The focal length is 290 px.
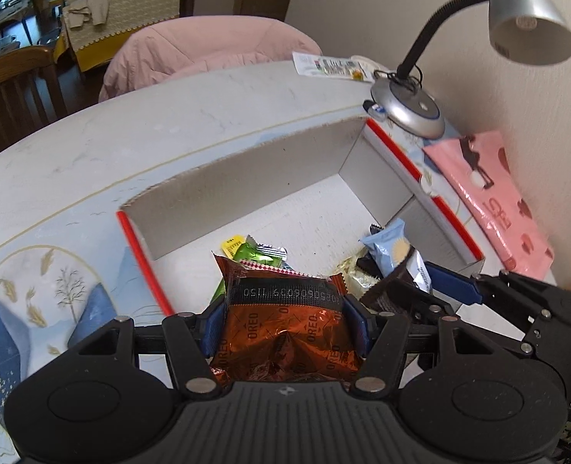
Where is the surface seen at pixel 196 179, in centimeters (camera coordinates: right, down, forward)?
(-7.3, -4.4, 22.8)

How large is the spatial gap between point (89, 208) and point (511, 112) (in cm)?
80.1

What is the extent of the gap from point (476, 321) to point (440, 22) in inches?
20.37

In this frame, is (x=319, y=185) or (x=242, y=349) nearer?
(x=242, y=349)

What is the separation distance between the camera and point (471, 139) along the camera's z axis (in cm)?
49.8

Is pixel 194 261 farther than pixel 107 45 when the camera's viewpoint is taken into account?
No

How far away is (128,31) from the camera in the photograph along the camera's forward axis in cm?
120.7

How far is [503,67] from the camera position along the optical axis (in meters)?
0.418

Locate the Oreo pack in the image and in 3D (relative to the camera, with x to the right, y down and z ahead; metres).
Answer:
[286, 329], at (0.000, 0.039, 0.112)

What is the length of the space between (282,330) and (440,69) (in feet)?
2.417

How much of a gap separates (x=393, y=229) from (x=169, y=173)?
273mm

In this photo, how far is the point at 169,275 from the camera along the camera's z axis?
0.922 feet

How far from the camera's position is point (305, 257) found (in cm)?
32.6

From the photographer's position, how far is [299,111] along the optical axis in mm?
448

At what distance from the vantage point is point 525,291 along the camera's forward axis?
0.143m

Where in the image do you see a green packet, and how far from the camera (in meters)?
[257,254], 0.279 meters

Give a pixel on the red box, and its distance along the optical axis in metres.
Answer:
[143,260], 0.180 metres

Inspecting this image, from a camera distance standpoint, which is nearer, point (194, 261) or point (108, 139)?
point (194, 261)

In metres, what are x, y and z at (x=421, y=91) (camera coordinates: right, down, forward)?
(0.306, -0.317, 0.541)

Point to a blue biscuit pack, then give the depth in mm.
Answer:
(390, 246), 264 mm

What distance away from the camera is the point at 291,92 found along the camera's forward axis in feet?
1.546
